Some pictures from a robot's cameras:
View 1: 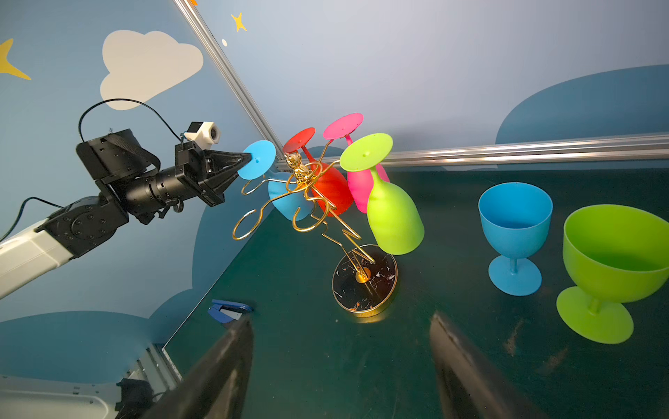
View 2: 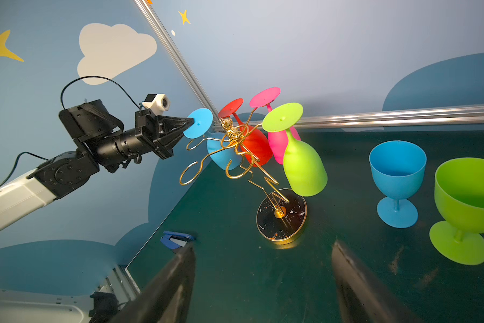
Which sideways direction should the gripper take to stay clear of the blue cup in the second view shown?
left

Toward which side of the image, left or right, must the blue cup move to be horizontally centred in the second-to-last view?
left

